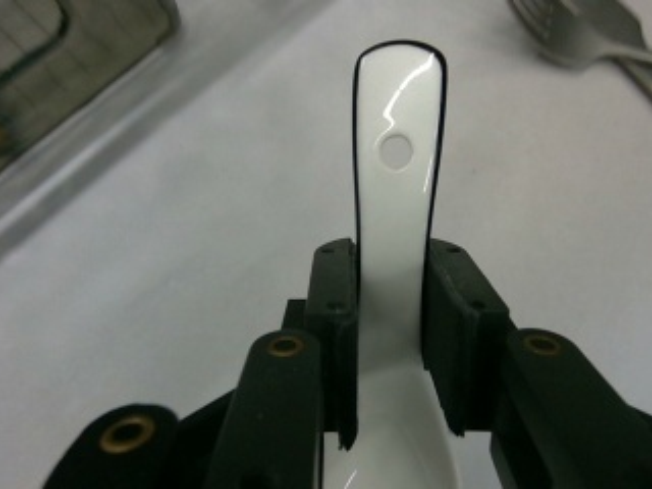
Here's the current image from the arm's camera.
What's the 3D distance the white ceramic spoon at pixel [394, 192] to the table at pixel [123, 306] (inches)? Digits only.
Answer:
4.1
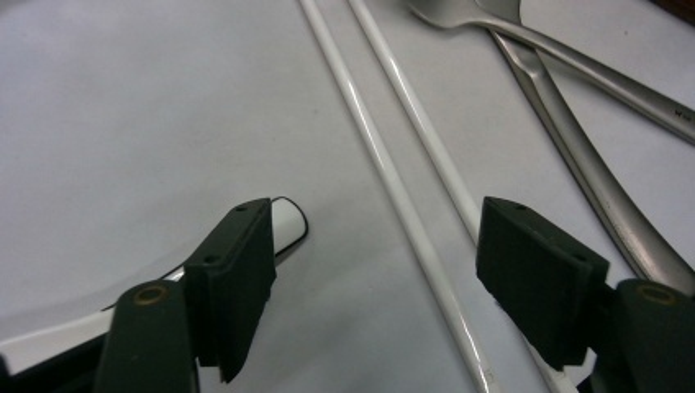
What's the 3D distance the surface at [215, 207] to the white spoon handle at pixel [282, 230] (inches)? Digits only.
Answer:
1.0
